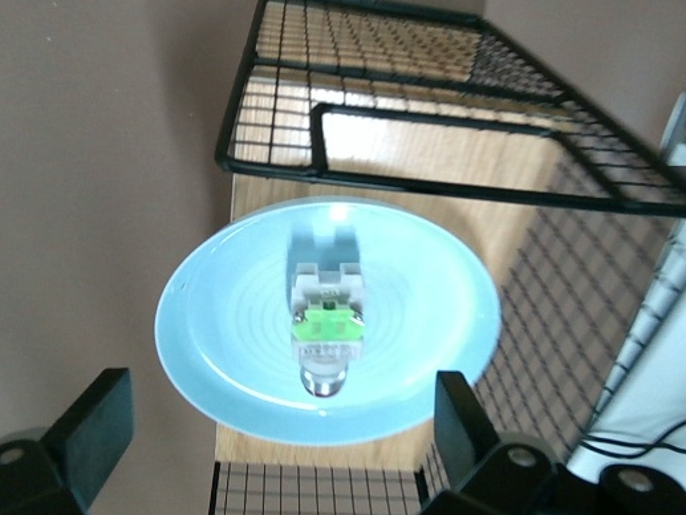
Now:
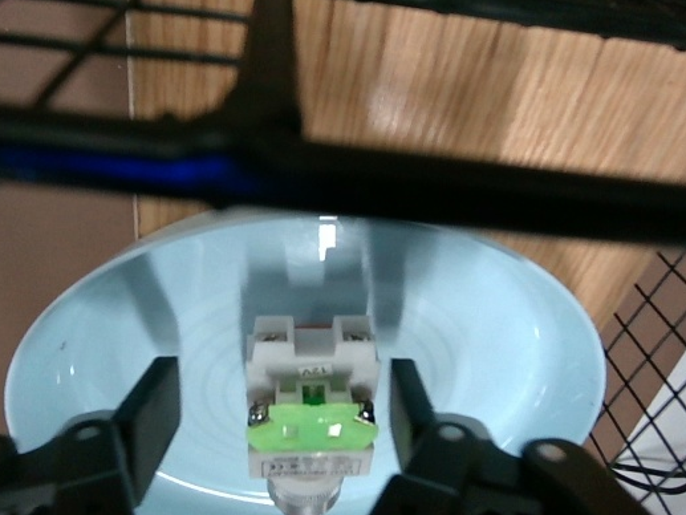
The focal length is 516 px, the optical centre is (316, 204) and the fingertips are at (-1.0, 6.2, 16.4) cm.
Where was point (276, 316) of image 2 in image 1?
[308, 263]
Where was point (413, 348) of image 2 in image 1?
[387, 287]
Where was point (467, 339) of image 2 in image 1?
[419, 281]
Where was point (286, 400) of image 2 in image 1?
[314, 308]
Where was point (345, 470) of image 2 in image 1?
[347, 355]
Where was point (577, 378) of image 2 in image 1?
[481, 303]
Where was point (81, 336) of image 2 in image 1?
[196, 280]
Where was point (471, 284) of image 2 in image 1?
[420, 249]
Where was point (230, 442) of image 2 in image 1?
[276, 357]
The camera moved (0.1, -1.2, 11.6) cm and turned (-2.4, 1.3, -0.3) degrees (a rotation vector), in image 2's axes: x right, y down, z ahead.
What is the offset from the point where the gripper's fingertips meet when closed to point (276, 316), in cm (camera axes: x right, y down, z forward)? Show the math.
In image 1: (308, 263)
Lens distortion: small
Corrected for the turn = (308, 263) rotated by (2.4, -1.3, 0.3) degrees = (296, 241)
Disparity in y = 241 − 316 = -75 px
Pixels from centre = 241 − 204 = 37 px
Depth = (focal length × move down − pixels from centre × move ahead) ÷ disparity = (516 × (-1.2) − 37 × 11.6) ÷ (-75) = (-619.2 − 429.2) ÷ (-75) = -1048.4 ÷ (-75) = 14.0 cm
Right of the camera = (x − centre x) × depth ÷ focal length = (276 − 316) × 14.0 ÷ 516 = -1.1 cm
Down from the camera = (y − centre y) × depth ÷ focal length = (316 − 204) × 14.0 ÷ 516 = 3.0 cm
Offset = (right, down, depth) − fingertips = (-1.1, 3.0, 14.0) − (-1.0, 6.2, 16.4) = (-0.1, -3.2, -2.4) cm
If I closed now, would that point be between the fingertips? no
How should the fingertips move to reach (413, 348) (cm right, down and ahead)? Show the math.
In image 1: (387, 287)
Lens distortion: small
Corrected for the turn = (387, 287) rotated by (2.4, -1.3, 0.3) degrees = (374, 265)
Disparity in y = 265 − 348 = -83 px
Pixels from centre = 265 − 204 = 61 px
Depth = (focal length × move down − pixels from centre × move ahead) ÷ disparity = (516 × (-1.2) − 61 × 11.6) ÷ (-83) = (-619.2 − 707.6) ÷ (-83) = -1326.8 ÷ (-83) = 16.0 cm
Right of the camera = (x − centre x) × depth ÷ focal length = (413 − 316) × 16.0 ÷ 516 = 3.0 cm
Down from the camera = (y − centre y) × depth ÷ focal length = (348 − 204) × 16.0 ÷ 516 = 4.5 cm
Offset = (right, down, depth) − fingertips = (3.0, 4.5, 16.0) − (-1.0, 6.2, 16.4) = (4.0, -1.7, -0.4) cm
If I closed now, would that point be between the fingertips? maybe
